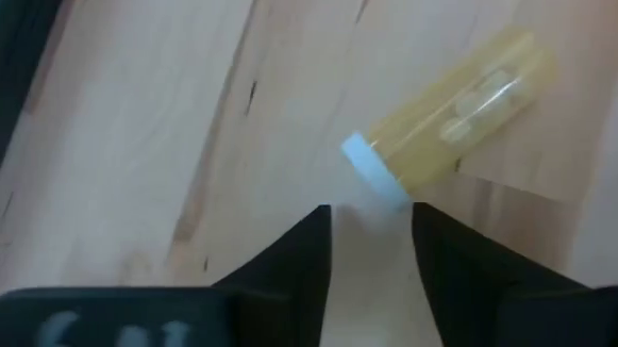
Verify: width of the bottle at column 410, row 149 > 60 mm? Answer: No.
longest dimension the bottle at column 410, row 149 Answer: About 74 mm.
